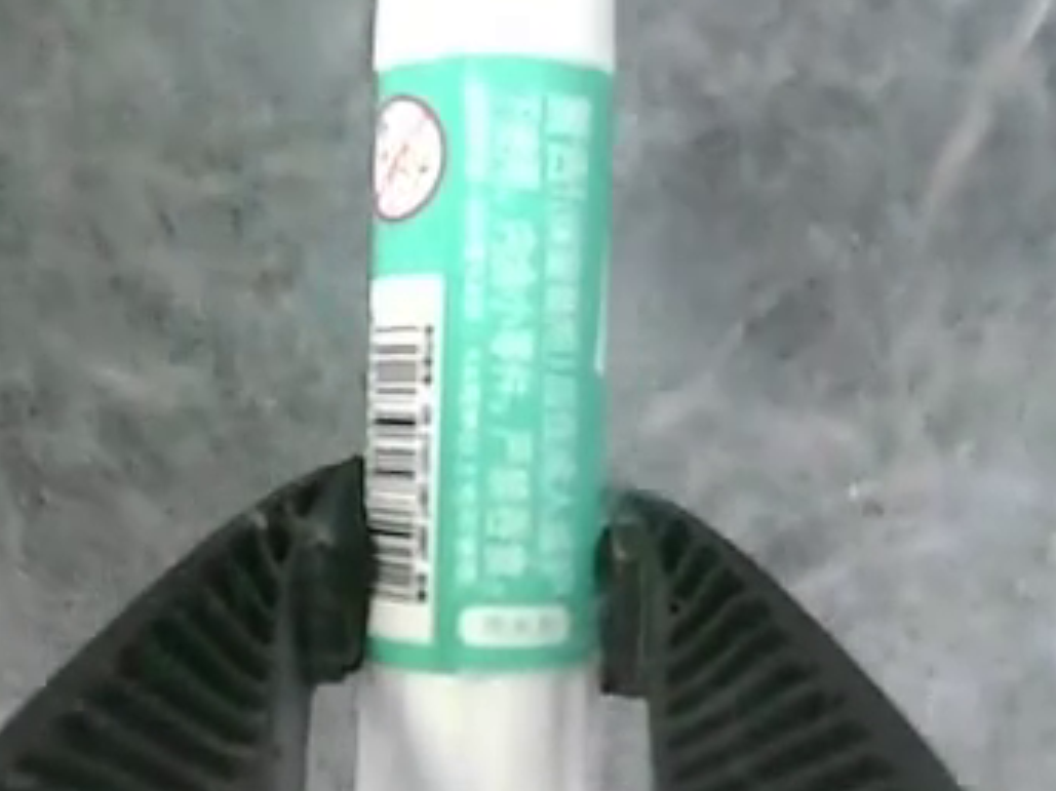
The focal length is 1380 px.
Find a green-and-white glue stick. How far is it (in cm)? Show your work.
Position in the image: (494, 235)
Opposite edges: (371, 308), (605, 313)
Span in the image = √((605 - 371)² + (313 - 308)²) = 234 px
True span ≈ 2.2 cm
Depth = focal length · true span / span in the image = 1380 · 2.2 / 234 = 13.0 cm
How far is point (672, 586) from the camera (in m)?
0.117
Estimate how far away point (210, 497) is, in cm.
17.0
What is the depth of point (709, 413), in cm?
16.5
